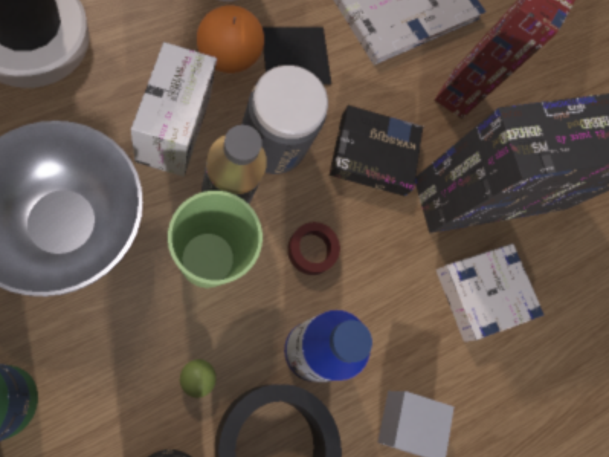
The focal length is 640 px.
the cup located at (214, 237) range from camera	0.630 m
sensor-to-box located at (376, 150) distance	0.661 m
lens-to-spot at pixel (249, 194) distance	0.575 m
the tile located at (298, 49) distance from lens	0.698 m
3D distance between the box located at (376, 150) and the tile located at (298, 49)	0.149 m
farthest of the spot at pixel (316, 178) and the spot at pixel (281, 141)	the spot at pixel (316, 178)
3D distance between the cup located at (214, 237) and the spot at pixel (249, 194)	0.078 m
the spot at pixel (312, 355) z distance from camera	0.524 m
